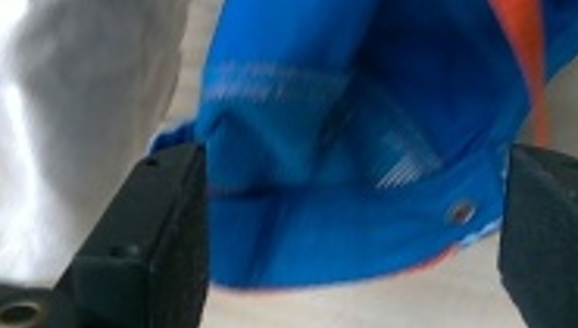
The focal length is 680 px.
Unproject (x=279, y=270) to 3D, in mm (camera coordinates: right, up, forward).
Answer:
(-3, -32, 207)

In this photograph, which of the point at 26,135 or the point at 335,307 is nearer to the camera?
the point at 26,135

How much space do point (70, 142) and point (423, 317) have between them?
0.596ft

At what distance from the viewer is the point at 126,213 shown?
83 mm

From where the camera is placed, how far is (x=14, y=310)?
72 millimetres

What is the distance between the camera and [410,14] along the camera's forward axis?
0.203m

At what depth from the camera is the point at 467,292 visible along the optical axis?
0.302 m

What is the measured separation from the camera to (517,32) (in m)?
0.183

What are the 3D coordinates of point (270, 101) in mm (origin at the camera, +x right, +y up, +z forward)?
(-5, 17, 183)

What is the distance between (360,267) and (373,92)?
0.055m

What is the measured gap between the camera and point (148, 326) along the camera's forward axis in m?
0.074

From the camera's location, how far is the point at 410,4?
0.201 metres

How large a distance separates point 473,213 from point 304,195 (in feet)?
0.169

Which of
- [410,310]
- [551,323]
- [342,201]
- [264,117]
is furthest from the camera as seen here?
[410,310]

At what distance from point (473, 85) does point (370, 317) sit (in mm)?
154

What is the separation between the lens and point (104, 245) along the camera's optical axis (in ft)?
0.248

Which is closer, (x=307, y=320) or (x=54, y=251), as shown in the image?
(x=54, y=251)

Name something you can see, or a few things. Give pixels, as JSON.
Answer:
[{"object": "blue cap", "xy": [388, 14]}]
